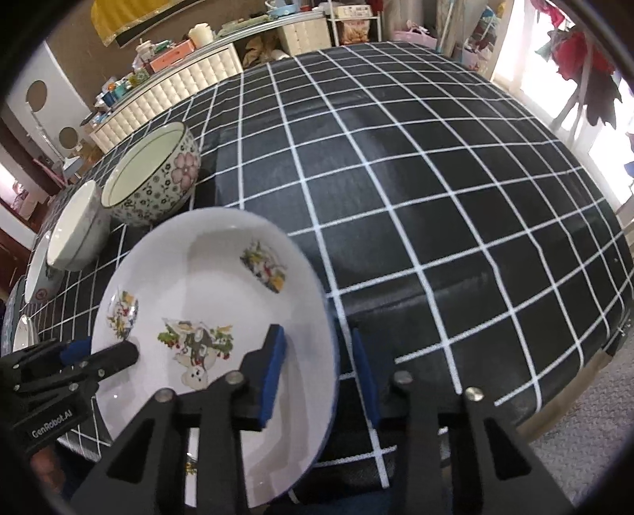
### Let me know the depth of the white grid at (436, 178). Give it in mm.
162

